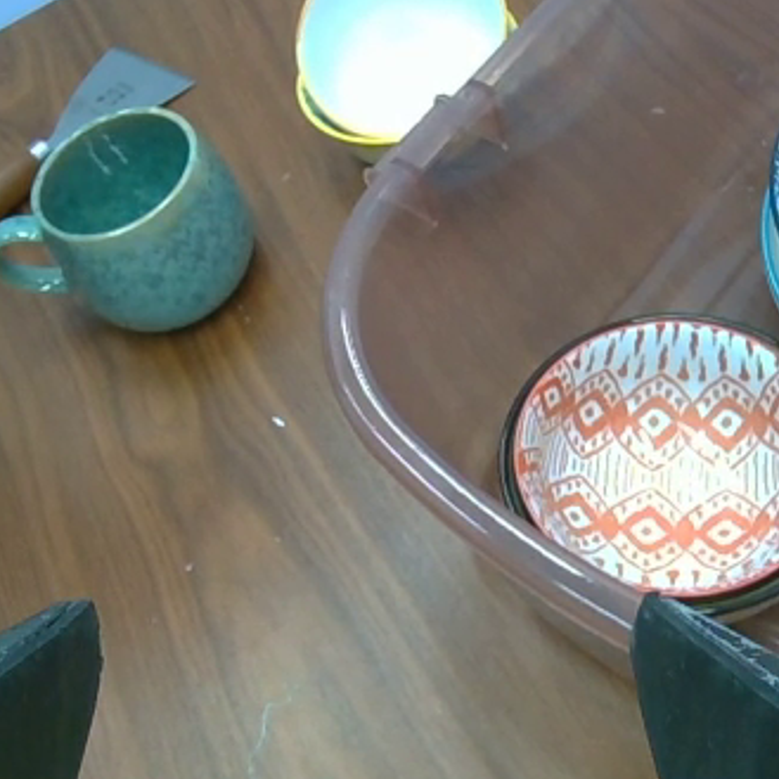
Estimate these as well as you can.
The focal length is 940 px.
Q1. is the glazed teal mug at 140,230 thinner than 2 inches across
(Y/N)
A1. N

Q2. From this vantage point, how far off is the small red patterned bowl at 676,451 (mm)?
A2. The small red patterned bowl at 676,451 sits about 396 millimeters away.

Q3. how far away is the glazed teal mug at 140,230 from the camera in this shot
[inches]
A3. Its depth is about 18 inches.

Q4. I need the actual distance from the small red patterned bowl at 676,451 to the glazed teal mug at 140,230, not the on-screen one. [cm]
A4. Estimated: 27 centimeters.

